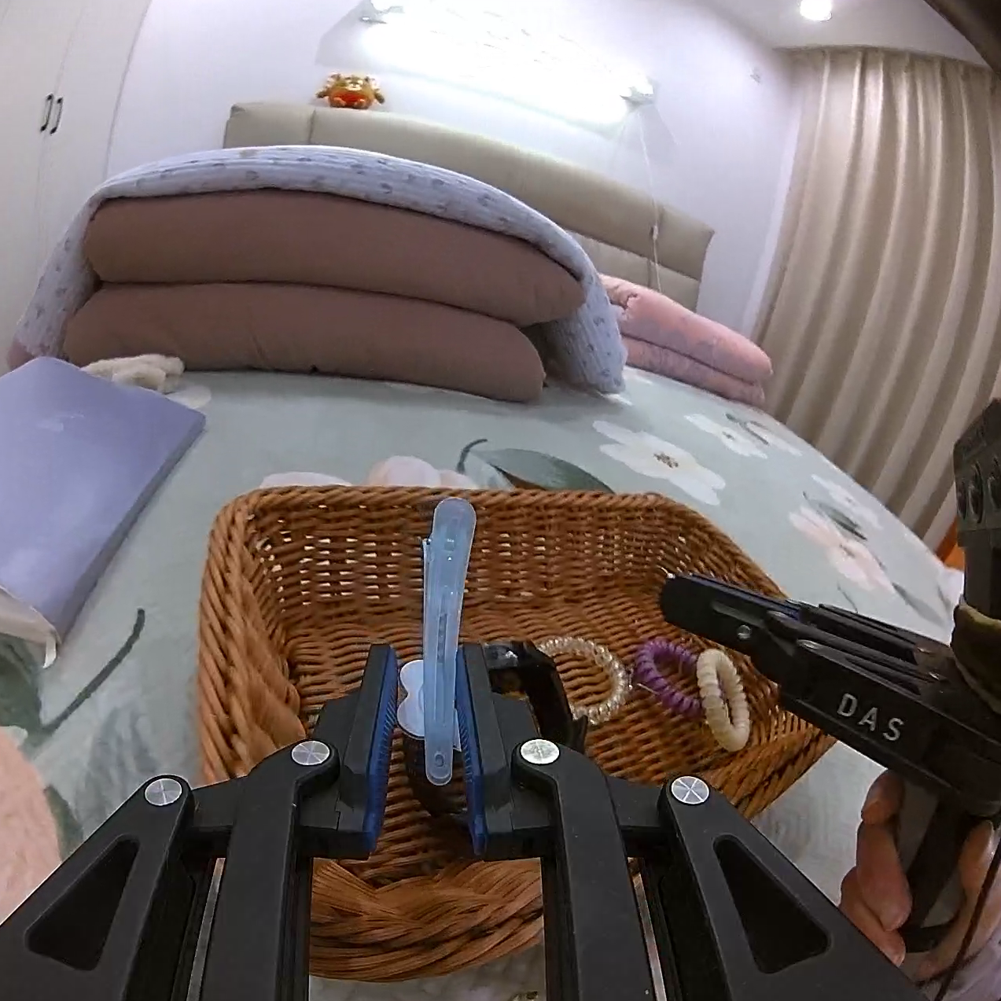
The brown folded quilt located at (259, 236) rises 0.202 m from the bed.
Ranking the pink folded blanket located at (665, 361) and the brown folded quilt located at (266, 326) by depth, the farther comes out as the pink folded blanket.
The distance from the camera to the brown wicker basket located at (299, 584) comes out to 0.218 m.
